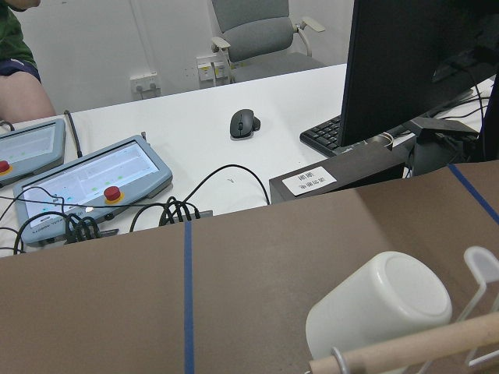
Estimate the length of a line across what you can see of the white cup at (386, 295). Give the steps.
Real size ≈ 10.0 cm
Endpoints: (307, 318), (440, 281)
Size in the image = √((440 - 307)² + (318 - 281)²) = 138 px
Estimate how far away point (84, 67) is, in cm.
218.4
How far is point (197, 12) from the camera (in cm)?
210.2
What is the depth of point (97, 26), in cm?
205.2
